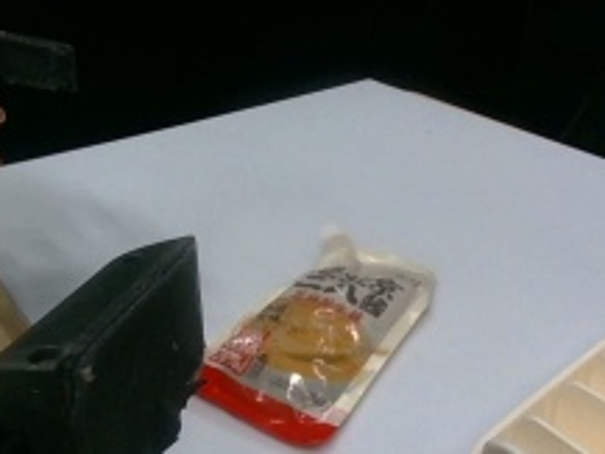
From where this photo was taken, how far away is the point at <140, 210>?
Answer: 0.513 meters
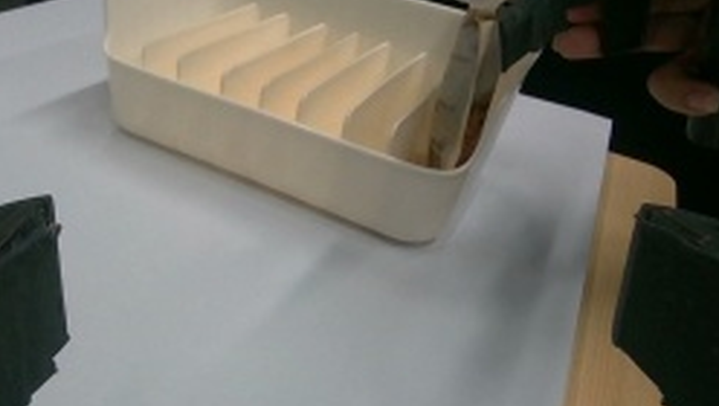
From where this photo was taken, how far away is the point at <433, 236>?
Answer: 0.330 meters
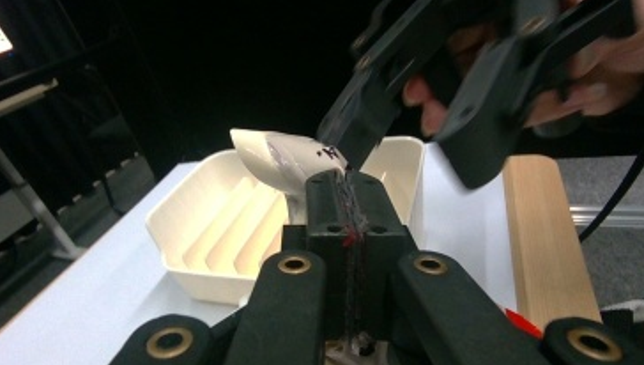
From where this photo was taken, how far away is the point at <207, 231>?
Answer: 0.349 meters
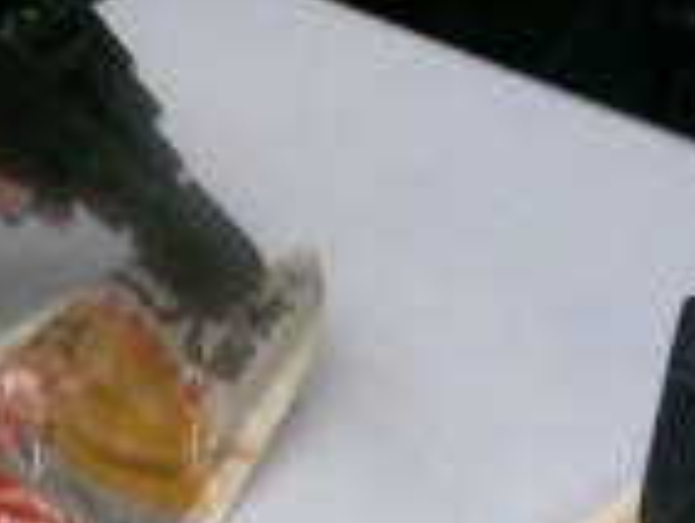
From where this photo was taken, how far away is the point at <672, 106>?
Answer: 2.113 meters
